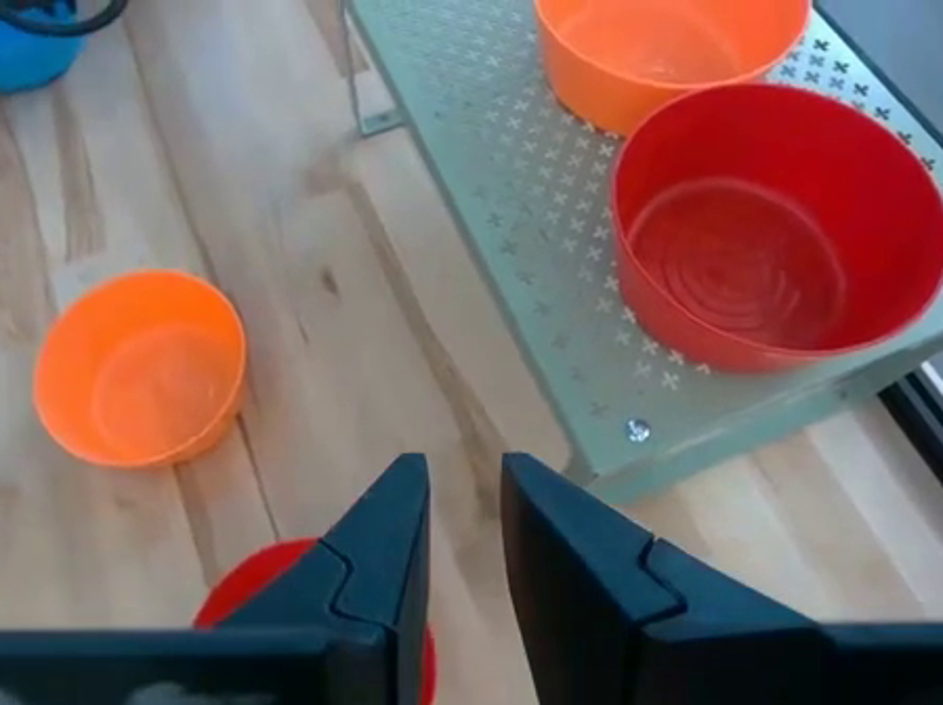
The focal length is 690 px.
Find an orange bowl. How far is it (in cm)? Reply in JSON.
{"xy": [139, 366], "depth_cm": 42.7}
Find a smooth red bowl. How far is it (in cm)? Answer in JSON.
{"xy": [784, 223], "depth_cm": 29.4}
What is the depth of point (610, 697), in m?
0.07
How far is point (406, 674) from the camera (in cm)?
7.7
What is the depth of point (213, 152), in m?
0.50
